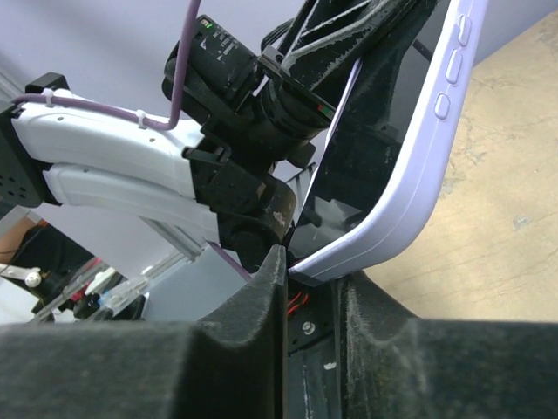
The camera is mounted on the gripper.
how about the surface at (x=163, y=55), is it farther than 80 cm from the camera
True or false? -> false
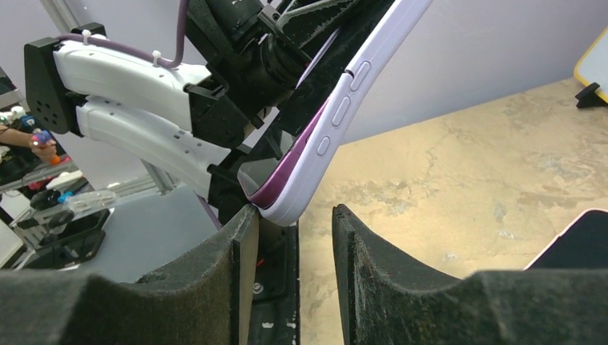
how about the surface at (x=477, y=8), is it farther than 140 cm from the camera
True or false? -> false
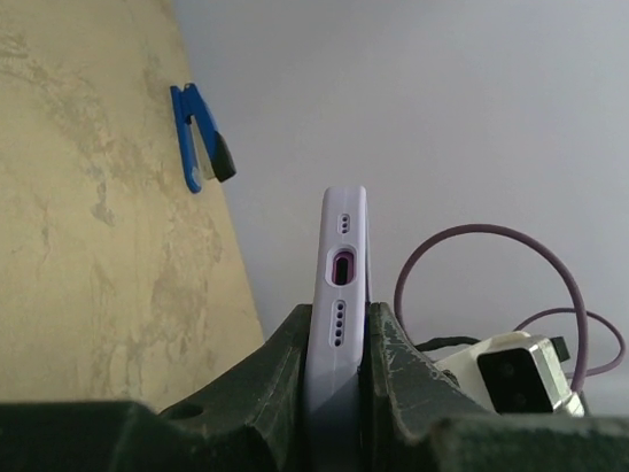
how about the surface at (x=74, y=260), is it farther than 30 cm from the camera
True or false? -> true
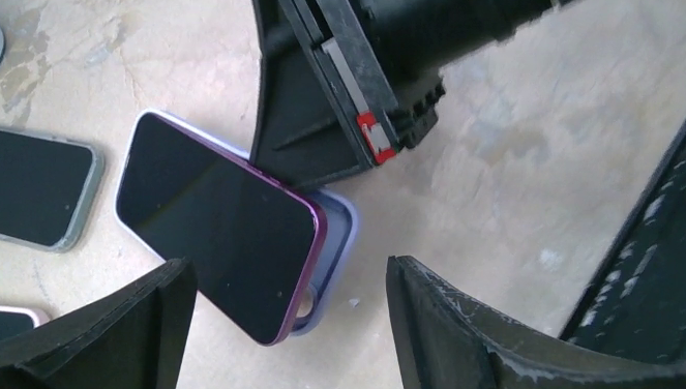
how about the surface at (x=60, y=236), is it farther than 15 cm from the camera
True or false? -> true
